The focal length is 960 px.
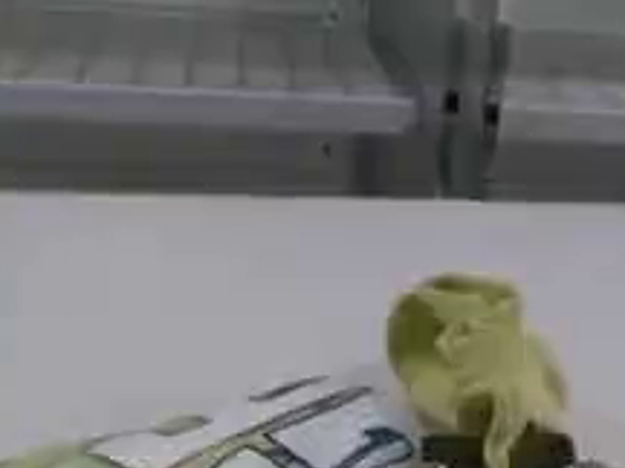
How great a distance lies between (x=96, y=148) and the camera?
1.394 metres

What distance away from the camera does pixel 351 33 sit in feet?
4.481

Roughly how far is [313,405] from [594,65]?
1.055 metres

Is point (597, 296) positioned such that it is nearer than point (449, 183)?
Yes

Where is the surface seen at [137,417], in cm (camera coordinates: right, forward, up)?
(-6.3, 36.5, -6.8)

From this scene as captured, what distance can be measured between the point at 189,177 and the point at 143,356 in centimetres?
102.2

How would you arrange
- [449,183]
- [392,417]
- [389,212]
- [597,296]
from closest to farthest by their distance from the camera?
[392,417], [597,296], [389,212], [449,183]

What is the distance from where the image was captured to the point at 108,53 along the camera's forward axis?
115.5 centimetres

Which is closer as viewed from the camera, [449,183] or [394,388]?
[394,388]

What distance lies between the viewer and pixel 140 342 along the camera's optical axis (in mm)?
416

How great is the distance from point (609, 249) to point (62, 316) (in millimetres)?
297

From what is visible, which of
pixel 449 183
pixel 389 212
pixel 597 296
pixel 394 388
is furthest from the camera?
pixel 449 183

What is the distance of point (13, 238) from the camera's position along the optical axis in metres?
0.505

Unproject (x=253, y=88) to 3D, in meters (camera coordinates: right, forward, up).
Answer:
(-0.061, 1.057, 0.160)

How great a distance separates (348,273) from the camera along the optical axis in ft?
1.603

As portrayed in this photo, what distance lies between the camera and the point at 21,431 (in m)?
0.355

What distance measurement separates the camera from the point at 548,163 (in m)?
1.470

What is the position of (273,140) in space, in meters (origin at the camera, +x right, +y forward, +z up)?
(-0.052, 1.393, 0.136)

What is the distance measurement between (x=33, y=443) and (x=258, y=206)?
0.244 meters

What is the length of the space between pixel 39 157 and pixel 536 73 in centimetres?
70.0

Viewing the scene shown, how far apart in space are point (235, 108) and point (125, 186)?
1.394ft

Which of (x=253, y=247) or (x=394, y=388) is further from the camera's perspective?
(x=253, y=247)

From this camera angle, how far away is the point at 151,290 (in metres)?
0.462
